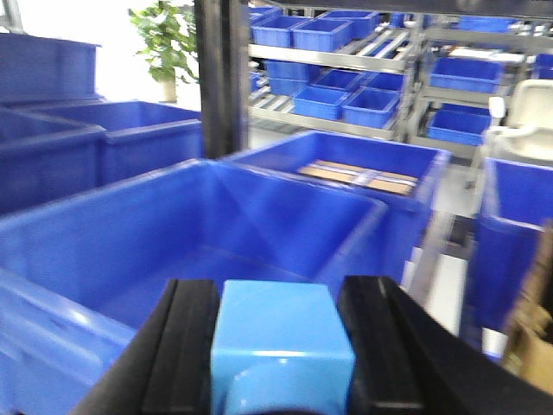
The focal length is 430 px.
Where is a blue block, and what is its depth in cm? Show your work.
Location: (281, 337)
Opposite edges: (212, 347), (351, 347)
Size in pixels = 351 − 212 = 139 px
Real size ≈ 2.8 cm
Depth = focal length × real size ÷ size in pixels = 430 × 2.8 ÷ 139 = 8.7 cm
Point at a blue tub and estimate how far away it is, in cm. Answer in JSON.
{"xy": [517, 199], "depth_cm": 92.5}
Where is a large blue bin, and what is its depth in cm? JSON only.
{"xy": [406, 220], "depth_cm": 62.1}
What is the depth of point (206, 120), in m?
0.964
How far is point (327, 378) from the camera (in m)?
0.086
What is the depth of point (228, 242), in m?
0.749
